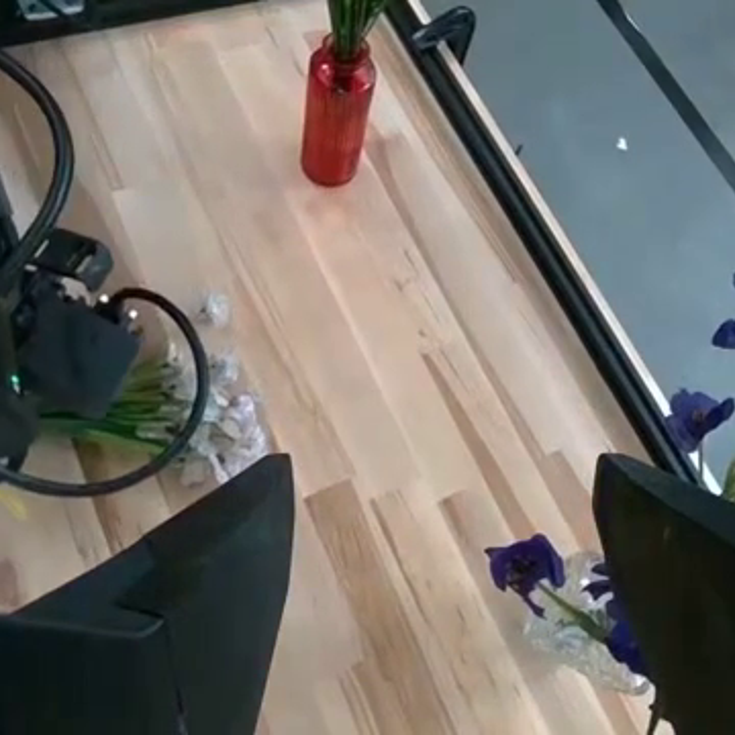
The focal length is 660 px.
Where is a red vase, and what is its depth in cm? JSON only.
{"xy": [339, 80], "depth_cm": 49.0}
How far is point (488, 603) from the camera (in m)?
0.482
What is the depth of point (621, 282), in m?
1.707
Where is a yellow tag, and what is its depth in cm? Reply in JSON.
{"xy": [13, 507], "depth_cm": 44.2}
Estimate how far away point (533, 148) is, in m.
1.821
